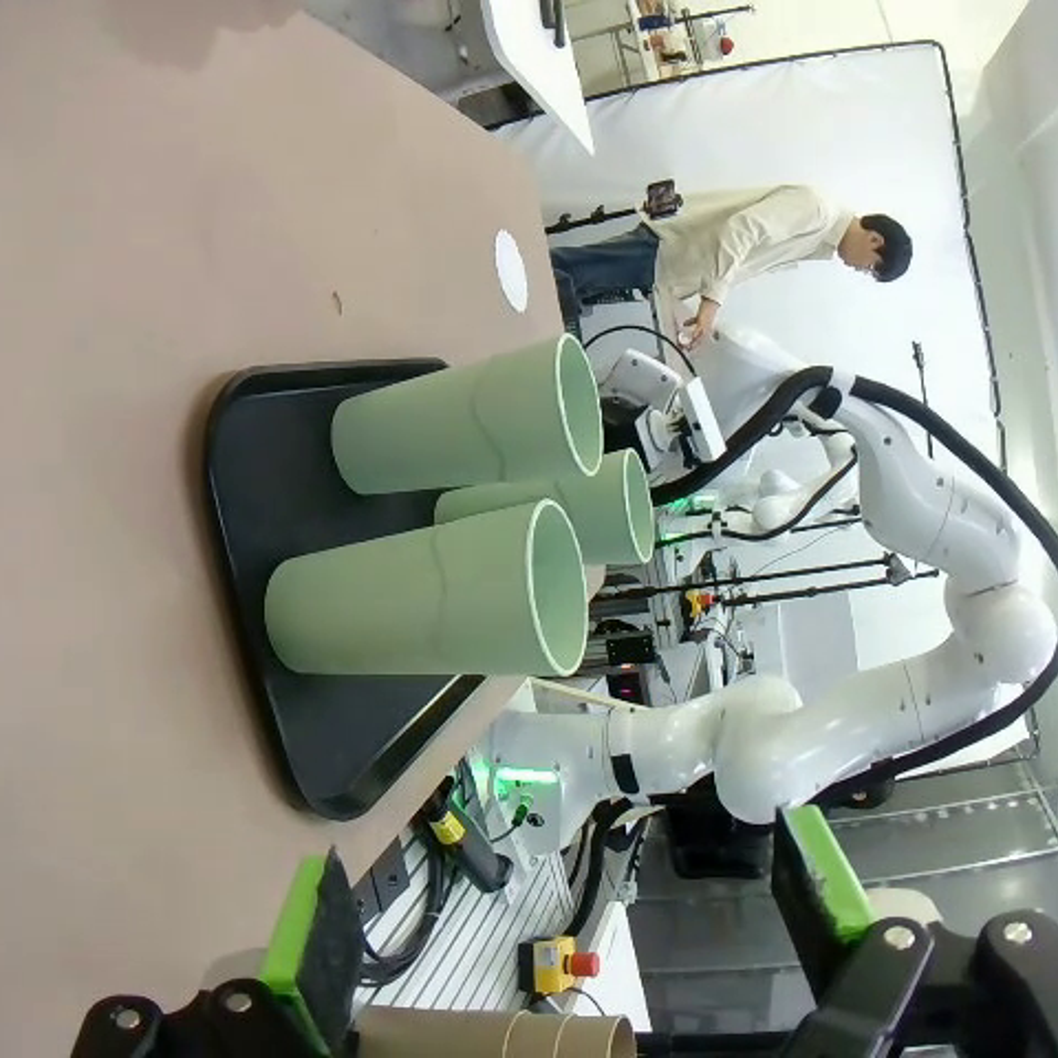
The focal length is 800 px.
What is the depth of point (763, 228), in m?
2.140
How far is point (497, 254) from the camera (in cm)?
82.9
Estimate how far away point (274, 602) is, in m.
0.397
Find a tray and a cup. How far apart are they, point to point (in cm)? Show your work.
Tray: at (344, 732), depth ≈ 46.0 cm
Cup: at (514, 417), depth ≈ 42.2 cm
Difference in the image plane ≈ 21.0 cm
Depth difference = 46.0 − 42.2 = 3.8 cm
Straight-line distance = √(difference in the image plane² + depth difference²) = √(21.0² + 3.8²) = 21.3 cm
